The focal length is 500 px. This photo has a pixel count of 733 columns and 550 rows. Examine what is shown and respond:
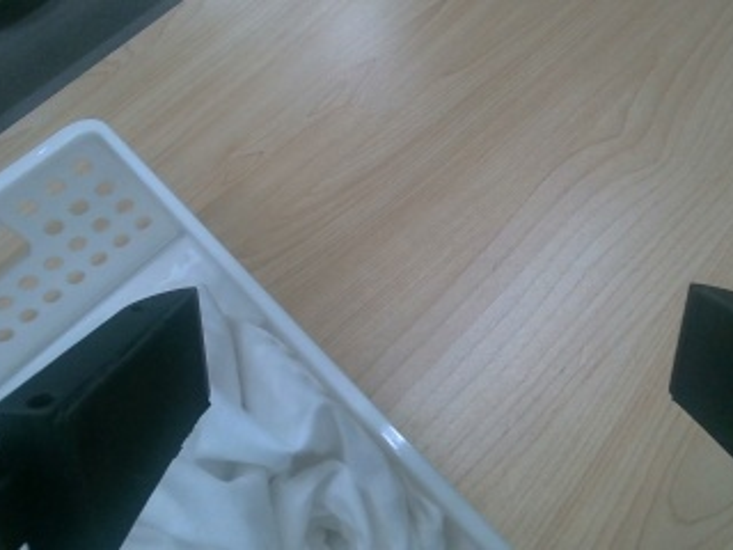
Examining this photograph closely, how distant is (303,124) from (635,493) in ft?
0.872

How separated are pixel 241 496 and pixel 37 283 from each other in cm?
15.3

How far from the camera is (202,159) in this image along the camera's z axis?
0.323 metres

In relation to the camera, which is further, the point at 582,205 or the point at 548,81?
the point at 548,81

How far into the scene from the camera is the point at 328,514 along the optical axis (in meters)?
0.208

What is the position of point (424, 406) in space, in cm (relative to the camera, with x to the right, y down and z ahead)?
(2.7, 6.0, 22.4)

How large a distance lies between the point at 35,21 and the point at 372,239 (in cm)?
181.9

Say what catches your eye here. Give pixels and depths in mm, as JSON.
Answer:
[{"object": "cloth", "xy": [278, 459], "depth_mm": 216}]

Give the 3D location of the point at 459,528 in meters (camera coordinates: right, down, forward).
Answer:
(0.024, 0.067, 0.129)

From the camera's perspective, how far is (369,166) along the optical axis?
29.1 cm

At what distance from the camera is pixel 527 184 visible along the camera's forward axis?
0.263 m

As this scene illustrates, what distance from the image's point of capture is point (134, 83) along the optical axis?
0.373 m

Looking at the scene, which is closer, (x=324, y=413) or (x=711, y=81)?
(x=324, y=413)

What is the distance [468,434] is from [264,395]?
97 mm

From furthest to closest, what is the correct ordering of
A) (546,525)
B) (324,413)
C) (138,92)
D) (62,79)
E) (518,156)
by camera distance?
(62,79), (138,92), (518,156), (324,413), (546,525)

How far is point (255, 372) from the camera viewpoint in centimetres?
24.7

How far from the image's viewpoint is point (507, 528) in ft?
0.641

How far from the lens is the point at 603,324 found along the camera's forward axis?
222 millimetres
